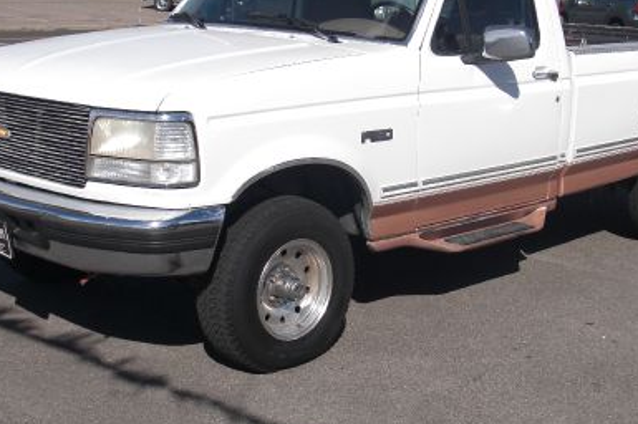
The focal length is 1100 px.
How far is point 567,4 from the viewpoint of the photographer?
2616cm

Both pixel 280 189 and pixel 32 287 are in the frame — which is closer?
pixel 280 189

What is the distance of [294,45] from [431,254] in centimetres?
237

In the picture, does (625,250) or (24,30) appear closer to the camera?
(625,250)

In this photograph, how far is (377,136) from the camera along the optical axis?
17.6 ft

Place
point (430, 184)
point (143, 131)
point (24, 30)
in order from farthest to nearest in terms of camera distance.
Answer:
point (24, 30), point (430, 184), point (143, 131)

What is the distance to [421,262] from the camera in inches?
287

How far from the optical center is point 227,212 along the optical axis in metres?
5.03

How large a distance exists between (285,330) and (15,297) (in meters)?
1.83

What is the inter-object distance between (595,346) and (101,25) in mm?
29556

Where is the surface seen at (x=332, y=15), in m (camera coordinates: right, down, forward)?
(0.07, -1.07, 5.97)

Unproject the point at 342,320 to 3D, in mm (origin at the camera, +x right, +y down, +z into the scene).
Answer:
(115, 537, 5437)

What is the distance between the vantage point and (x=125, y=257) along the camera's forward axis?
183 inches

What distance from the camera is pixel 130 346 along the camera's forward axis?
18.0 feet

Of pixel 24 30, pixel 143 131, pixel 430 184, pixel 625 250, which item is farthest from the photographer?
pixel 24 30

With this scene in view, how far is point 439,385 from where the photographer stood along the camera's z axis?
509 centimetres

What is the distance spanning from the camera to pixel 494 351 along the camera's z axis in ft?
18.2

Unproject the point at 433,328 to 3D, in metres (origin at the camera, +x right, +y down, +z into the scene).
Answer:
(0.61, 0.63, 5.89)

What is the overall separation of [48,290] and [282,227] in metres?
1.97

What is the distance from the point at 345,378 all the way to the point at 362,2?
2.09m

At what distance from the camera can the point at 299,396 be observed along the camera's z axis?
493 cm

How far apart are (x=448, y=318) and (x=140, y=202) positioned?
212 centimetres
